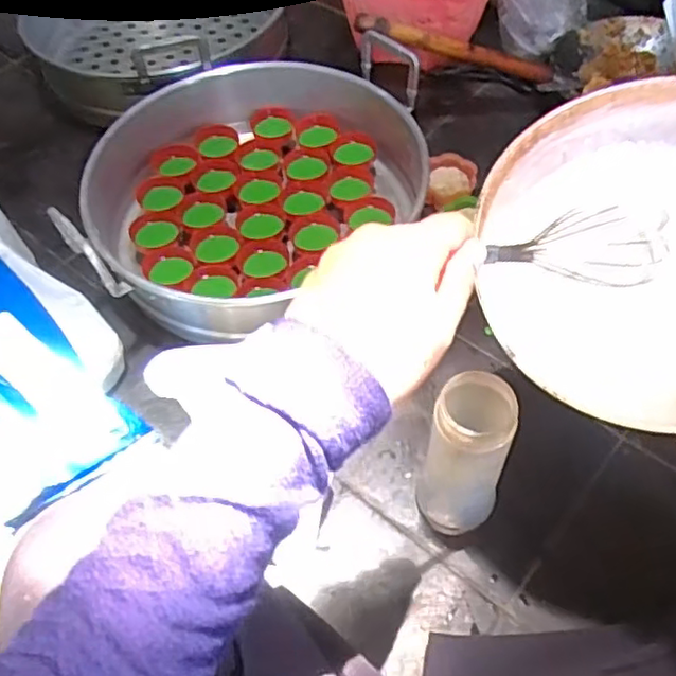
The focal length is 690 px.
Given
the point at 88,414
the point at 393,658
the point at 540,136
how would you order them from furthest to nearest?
1. the point at 88,414
2. the point at 393,658
3. the point at 540,136

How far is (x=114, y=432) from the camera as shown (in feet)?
2.04

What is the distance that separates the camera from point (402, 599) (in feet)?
1.85

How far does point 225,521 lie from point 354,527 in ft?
1.23

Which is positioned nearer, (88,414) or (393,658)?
(393,658)

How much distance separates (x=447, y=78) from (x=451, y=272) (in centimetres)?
66.9

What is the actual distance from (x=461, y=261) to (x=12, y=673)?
23.1 cm

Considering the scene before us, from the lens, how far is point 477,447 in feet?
1.61

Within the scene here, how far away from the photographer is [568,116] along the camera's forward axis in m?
0.47

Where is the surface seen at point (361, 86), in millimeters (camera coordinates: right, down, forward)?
(27, -286, 779)

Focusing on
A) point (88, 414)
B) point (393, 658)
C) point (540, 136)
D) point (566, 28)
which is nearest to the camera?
point (540, 136)

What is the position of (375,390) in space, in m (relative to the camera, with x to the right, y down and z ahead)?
(0.014, 0.020, 0.261)

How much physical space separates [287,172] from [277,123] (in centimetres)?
9.1

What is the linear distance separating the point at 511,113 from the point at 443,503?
21.90 inches

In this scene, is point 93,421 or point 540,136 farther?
point 93,421

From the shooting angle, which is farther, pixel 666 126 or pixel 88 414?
pixel 88 414

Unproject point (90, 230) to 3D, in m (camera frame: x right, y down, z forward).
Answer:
(-0.248, -0.108, 0.687)

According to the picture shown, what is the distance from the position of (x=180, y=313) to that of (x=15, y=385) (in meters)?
0.16

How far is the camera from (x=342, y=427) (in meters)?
0.25

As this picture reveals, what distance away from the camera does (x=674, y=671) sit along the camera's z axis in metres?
0.44

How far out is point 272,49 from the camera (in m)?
0.96

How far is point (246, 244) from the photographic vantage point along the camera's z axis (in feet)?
2.42

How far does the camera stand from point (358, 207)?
761 millimetres
